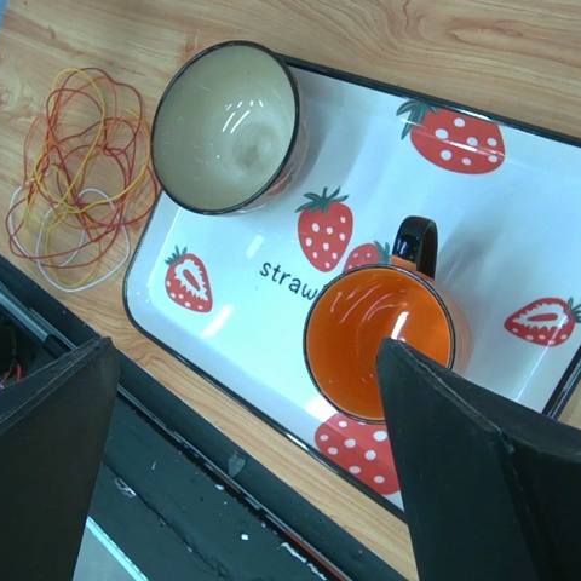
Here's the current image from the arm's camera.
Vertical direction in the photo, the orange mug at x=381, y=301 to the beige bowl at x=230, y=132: up.
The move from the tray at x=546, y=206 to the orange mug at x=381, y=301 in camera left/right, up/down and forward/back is 10.0 cm left, 6.2 cm down and 2.0 cm forward.
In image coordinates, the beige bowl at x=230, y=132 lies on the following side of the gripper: left.
